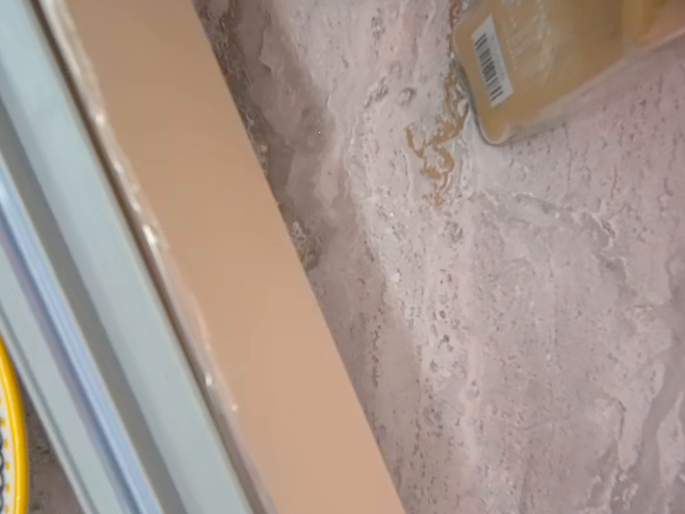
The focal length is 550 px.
The surface at 576,34 closer than 200mm to the lens? yes
Can you estimate how far the surface at 505,30 is from the surface at 333,329? 99mm
Work out how far the surface at 333,329 is from the camera's viewpoint. 189mm
Of the surface at 503,183 and the surface at 656,47, which has the smaller depth? the surface at 656,47
